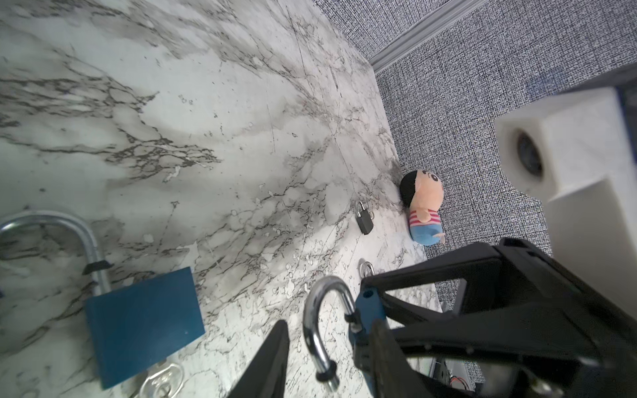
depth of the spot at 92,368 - 0.104 meters
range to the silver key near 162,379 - 0.122 meters
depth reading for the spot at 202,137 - 0.177 meters
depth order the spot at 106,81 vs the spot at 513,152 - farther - The spot at 106,81
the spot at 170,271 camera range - 0.125 meters
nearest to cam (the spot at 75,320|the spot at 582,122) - The spot at 582,122
